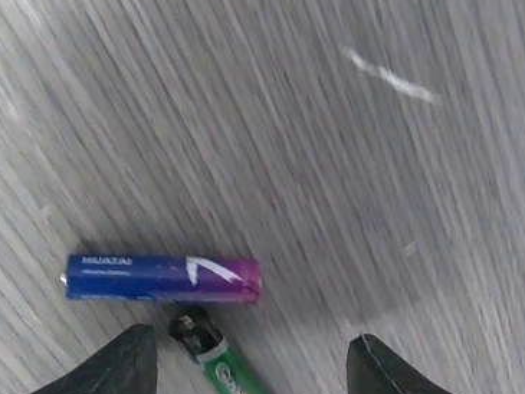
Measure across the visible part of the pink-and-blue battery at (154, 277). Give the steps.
Actual span ≈ 4.4 cm
Opposite edges: (62, 275), (260, 281)
Span in the image = √((260 - 62)² + (281 - 275)²) = 198 px
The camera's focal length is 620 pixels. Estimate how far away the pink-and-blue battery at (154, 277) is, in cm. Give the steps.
Distance from the camera = focal length × actual span / span in the image = 620 × 4.4 / 198 = 13.8 cm
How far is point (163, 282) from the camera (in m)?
0.137
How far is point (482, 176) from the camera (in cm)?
14.8
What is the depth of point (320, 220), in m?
0.146
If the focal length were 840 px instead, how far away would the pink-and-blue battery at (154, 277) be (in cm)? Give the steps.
Distance from the camera = focal length × actual span / span in the image = 840 × 4.4 / 198 = 18.7 cm
